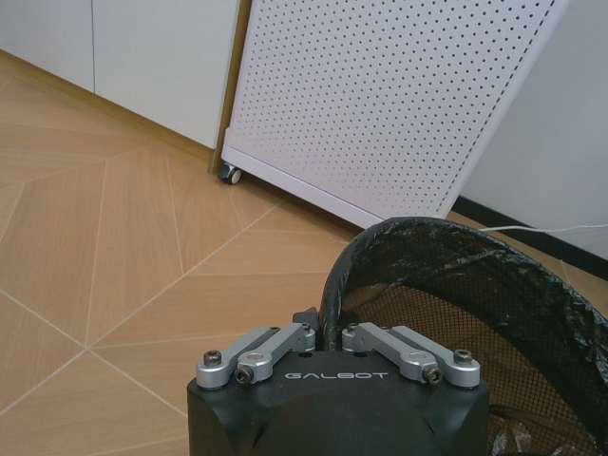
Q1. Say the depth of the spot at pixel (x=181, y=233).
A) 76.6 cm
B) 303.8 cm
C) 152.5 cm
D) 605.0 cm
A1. A) 76.6 cm

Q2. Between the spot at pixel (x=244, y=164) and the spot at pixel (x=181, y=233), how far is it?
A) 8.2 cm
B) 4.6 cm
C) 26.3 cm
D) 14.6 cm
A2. C) 26.3 cm

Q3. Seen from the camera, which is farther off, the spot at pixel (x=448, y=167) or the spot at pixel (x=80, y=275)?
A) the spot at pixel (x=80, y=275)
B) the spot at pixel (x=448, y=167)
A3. B) the spot at pixel (x=448, y=167)

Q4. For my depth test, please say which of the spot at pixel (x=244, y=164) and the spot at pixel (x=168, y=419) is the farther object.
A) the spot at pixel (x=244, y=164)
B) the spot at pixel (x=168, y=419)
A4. A) the spot at pixel (x=244, y=164)

